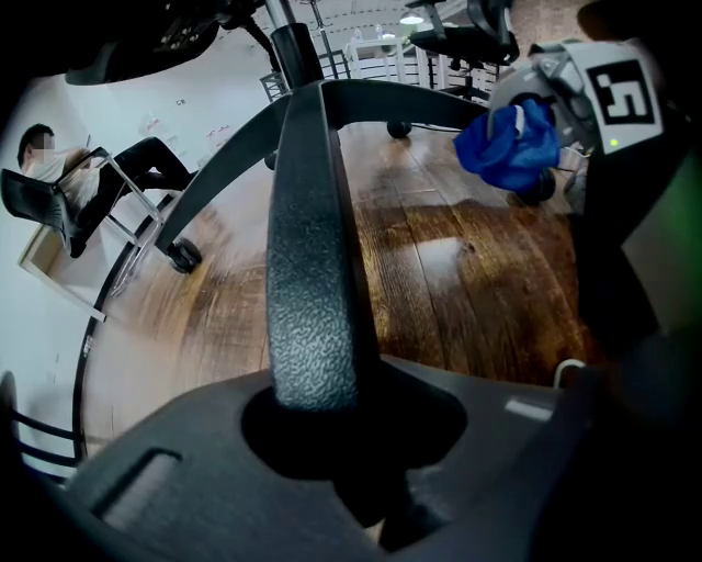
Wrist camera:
what's the gap in depth from the point at column 224, row 326 to the point at column 348, row 164
Answer in cm. Return JSON.

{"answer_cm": 16}

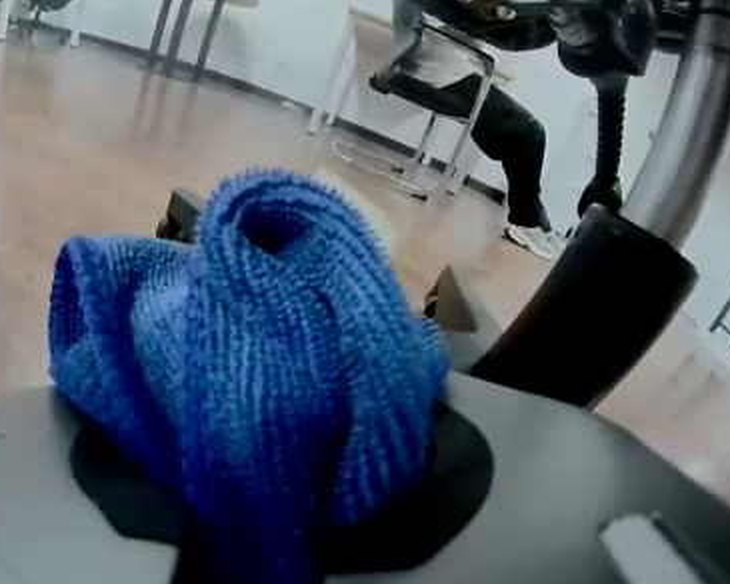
what's the gap in depth from the point at column 267, row 129 to the point at column 553, row 137
Answer in cm. Return JSON.

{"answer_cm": 110}

